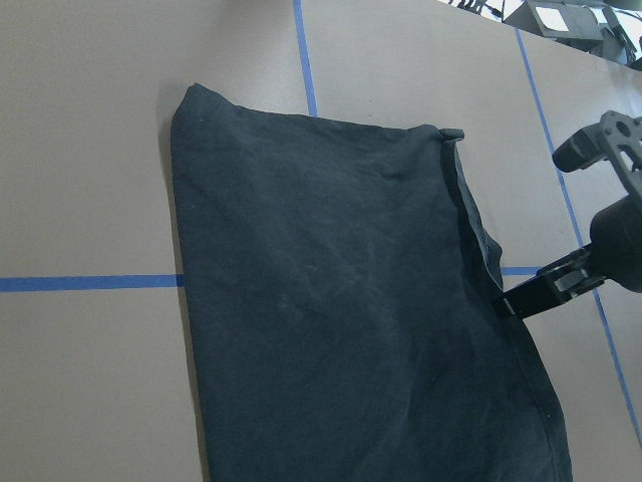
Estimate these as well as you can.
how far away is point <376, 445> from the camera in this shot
0.40 metres.
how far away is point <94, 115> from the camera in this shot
0.38 metres.
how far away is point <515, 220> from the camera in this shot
0.60 metres.
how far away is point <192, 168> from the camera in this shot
0.39 metres.
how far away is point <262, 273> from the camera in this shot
0.39 metres.
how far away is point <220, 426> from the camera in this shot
0.35 metres.
